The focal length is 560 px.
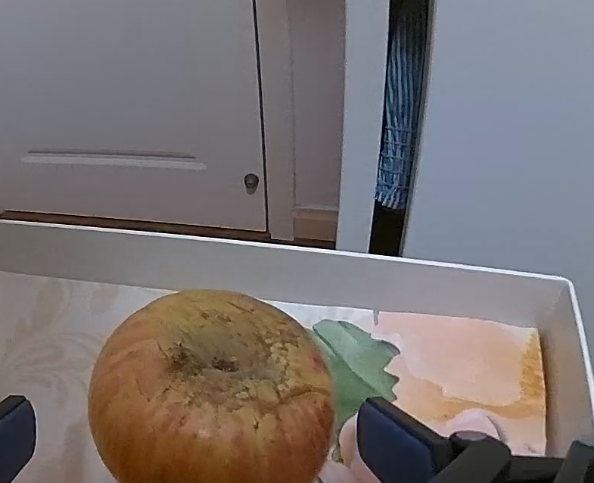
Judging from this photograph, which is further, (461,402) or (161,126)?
(161,126)

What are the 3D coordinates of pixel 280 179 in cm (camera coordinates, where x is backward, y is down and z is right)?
(-126.3, -13.8, -3.6)

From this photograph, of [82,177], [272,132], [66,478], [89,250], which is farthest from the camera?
[82,177]

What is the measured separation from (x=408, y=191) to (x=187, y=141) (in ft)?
3.303

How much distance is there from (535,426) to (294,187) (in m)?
1.109

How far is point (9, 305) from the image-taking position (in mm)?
226

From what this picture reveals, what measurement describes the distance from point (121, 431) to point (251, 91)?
1.050 meters

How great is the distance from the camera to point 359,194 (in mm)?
281

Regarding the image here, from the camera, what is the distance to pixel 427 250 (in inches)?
11.66

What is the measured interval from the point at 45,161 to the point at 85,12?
0.439 m

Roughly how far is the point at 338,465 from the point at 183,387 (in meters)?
0.075

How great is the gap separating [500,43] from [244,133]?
1.011m

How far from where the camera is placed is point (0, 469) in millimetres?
97

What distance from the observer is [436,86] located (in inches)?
9.19

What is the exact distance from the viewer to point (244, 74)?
1.097 meters

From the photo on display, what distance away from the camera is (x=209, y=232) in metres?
1.391

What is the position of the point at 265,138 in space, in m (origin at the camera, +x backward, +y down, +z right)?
(-1.192, -0.220, -0.063)

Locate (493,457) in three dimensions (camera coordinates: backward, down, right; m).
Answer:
(-0.085, 0.035, 0.034)

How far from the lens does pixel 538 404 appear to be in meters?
0.189

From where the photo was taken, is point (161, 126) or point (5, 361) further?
point (161, 126)

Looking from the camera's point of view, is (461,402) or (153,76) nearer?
(461,402)

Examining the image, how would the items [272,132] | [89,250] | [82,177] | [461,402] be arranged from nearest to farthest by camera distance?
1. [461,402]
2. [89,250]
3. [272,132]
4. [82,177]

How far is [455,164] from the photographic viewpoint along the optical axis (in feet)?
0.846
